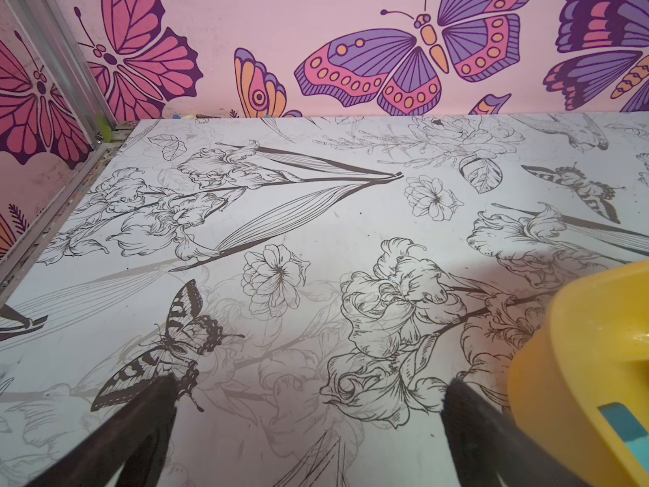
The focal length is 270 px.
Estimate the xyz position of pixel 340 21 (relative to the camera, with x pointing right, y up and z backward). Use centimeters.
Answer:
(1.9, 26.1, -33.8)

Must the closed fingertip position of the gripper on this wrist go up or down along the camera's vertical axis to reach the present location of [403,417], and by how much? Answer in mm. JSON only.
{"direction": "down", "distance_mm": 48}

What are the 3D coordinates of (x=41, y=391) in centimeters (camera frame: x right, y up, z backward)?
(-18.1, -8.9, -16.9)

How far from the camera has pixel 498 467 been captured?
0.229ft

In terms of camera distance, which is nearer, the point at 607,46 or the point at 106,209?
the point at 106,209

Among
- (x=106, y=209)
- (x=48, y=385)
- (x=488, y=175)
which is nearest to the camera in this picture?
(x=48, y=385)

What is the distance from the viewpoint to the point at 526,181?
301mm

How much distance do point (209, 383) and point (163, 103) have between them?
40.4 centimetres

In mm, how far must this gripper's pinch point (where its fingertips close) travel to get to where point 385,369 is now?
99

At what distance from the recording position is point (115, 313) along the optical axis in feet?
0.666

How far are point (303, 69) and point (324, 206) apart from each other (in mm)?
217

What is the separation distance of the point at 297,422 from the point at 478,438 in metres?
0.114

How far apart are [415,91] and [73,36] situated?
472mm

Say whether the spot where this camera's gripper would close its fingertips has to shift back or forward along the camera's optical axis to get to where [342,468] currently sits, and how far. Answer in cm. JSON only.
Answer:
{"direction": "forward", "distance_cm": 5.4}

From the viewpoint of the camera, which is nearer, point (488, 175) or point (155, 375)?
point (155, 375)

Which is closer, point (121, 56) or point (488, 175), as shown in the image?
point (488, 175)

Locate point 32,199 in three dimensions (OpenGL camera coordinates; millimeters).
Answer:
(-362, 51, -324)

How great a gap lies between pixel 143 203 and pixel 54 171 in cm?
19.6

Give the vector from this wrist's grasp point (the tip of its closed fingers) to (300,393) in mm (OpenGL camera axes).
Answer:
(-13, -39, -76)

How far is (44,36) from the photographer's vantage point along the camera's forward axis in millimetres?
331

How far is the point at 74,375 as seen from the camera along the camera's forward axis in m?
0.176

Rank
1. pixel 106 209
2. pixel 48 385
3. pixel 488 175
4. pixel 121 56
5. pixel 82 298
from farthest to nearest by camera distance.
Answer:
pixel 121 56
pixel 488 175
pixel 106 209
pixel 82 298
pixel 48 385

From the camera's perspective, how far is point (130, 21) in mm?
340

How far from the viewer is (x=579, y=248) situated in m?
0.245

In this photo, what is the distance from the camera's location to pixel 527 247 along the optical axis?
0.801ft

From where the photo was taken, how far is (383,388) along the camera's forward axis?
0.572 feet

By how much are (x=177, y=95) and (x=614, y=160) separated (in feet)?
1.887
